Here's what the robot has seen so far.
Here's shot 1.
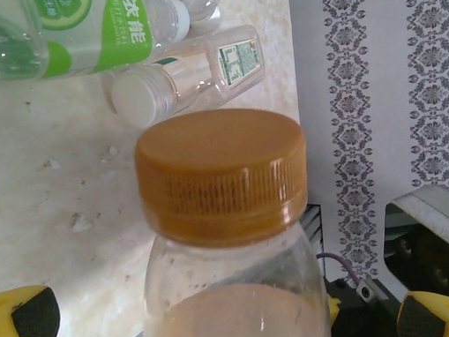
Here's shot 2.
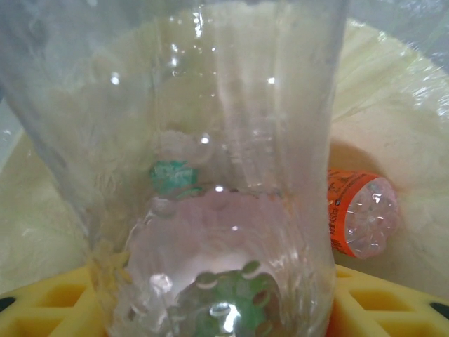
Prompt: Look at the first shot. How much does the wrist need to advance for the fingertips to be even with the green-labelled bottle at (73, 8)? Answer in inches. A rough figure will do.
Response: I'd say 4 inches.

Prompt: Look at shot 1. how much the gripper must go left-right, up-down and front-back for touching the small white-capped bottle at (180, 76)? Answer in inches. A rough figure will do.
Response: Move the gripper 1 inch left, 1 inch up and 7 inches forward.

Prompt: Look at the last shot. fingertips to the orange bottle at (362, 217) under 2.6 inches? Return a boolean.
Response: False

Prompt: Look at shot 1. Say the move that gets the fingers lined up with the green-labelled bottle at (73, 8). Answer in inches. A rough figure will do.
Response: 3 inches left and 3 inches up in the gripper's own frame.

